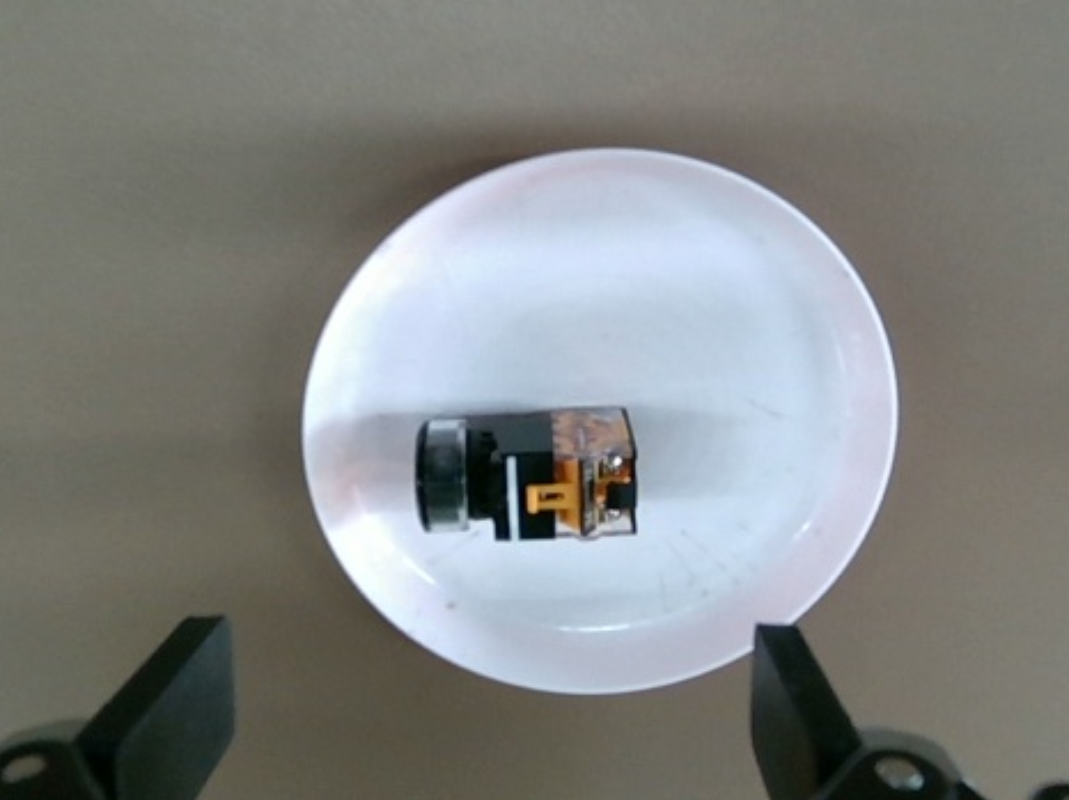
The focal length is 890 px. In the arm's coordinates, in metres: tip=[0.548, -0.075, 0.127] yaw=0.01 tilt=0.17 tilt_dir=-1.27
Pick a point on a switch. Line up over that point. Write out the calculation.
Switch: at (533, 477)
Going straight down, the gripper lands at: (501, 417)
Gap right in the picture ≈ 0.009 m
Gap up in the picture ≈ -0.013 m
Picture right, in the arm's axes = (cos(yaw), sin(yaw)) = (cos(0.01), sin(0.01)) = (1.000, 0.010)
Picture up, in the arm's axes = (-sin(yaw), cos(yaw)) = (-0.010, 1.000)
Move = gap right × picture right + gap up × picture up = 0.009 × (1.000, 0.010) + (-0.013) × (-0.010, 1.000) = (0.009, -0.013) m
New position = tip + move = (0.548, -0.075) + (0.009, -0.013) = (0.557, -0.088) m
Length of the move = √(0.009² + (-0.013)²) = 0.016 m
Lined up already (within 0.02 m)? 0.016 < 0.02, so yes
